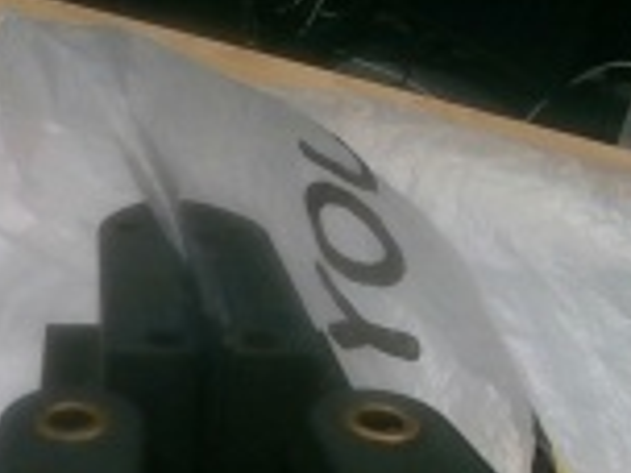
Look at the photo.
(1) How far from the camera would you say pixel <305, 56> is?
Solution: 1.874 meters.
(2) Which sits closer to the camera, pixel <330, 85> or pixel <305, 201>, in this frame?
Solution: Pixel <305, 201>.
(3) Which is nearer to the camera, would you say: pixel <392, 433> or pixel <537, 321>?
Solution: Pixel <392, 433>.
